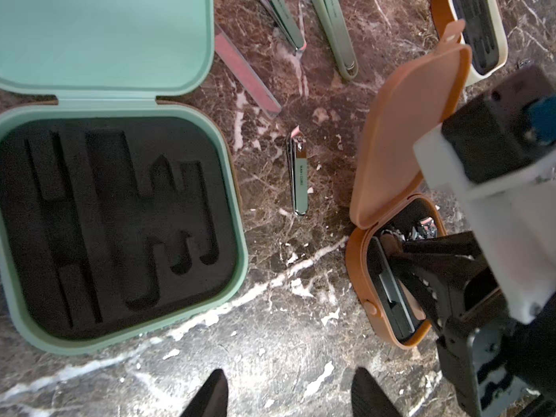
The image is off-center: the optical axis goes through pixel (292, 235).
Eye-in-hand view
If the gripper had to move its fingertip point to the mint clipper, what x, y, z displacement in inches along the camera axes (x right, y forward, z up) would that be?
(0.3, 3.9, 3.4)
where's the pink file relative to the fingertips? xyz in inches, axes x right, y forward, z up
(-1.1, 3.6, 6.0)
